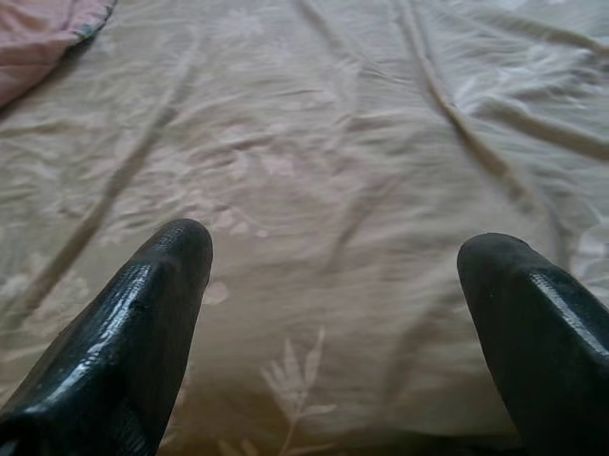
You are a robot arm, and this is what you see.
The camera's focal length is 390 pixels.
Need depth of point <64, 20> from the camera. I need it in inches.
23.7 in
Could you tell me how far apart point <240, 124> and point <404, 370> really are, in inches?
12.1 in
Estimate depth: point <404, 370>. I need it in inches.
10.4 in
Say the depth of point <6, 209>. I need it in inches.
16.1 in
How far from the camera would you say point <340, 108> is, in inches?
16.5 in
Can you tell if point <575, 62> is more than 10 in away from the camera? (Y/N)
Y
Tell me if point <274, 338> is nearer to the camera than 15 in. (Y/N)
Y
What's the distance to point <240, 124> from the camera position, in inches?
17.0 in
